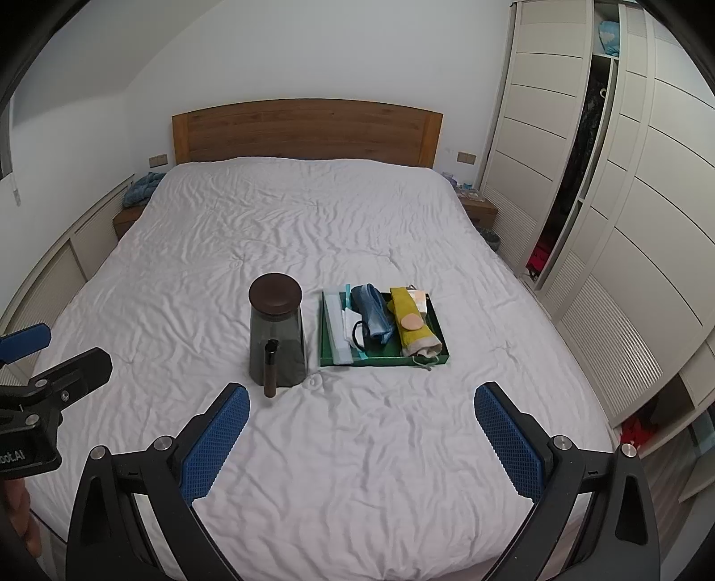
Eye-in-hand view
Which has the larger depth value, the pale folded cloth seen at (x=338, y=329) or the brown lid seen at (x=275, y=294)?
the pale folded cloth
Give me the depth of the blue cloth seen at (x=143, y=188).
143.2cm
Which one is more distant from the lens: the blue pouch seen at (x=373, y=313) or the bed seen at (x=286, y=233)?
the bed
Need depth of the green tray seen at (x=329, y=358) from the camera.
57.4cm
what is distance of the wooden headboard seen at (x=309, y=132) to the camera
148.1cm
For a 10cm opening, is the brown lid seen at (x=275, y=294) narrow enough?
yes
